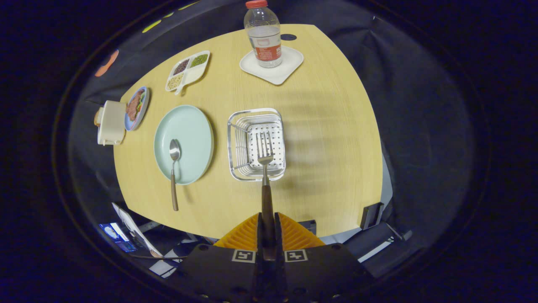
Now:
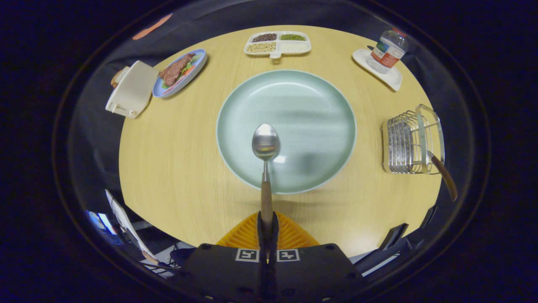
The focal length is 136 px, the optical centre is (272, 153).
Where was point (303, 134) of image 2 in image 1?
[189, 149]
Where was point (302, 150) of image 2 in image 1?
[190, 159]
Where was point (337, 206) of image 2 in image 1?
[217, 194]
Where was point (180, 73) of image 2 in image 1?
[137, 109]
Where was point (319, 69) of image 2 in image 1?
[207, 92]
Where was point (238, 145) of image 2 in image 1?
[165, 160]
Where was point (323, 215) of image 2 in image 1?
[211, 200]
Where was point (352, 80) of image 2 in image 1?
[230, 92]
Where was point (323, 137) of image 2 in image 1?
[199, 150]
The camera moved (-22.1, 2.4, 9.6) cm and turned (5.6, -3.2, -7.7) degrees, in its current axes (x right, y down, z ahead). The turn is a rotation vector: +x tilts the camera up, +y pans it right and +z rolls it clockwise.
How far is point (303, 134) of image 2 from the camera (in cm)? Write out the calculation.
Same point in image 1: (189, 149)
Lens distortion: too large to triangulate
Estimated depth ≈ 19.0 cm
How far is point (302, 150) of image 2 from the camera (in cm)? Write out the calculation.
Same point in image 1: (190, 159)
Lens distortion: too large to triangulate
Estimated depth ≈ 18.7 cm
